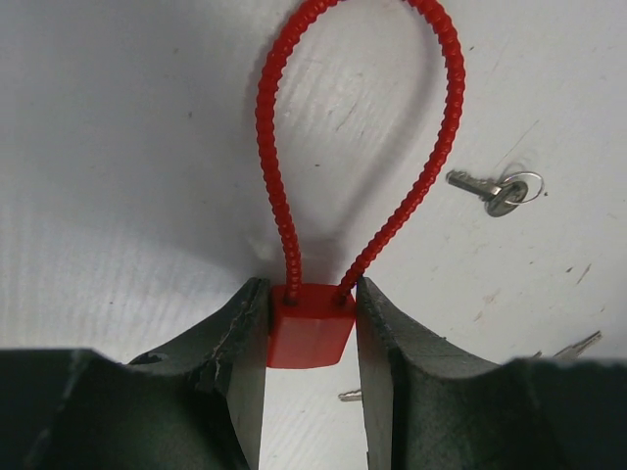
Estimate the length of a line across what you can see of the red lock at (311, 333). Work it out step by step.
Actual size ~ 3.4 cm
Edges: (309, 367), (314, 284)
Size in pixels = sqrt((314 - 309)**2 + (367 - 284)**2) = 83 px
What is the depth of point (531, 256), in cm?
19.9
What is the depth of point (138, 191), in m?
0.116
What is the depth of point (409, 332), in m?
0.090
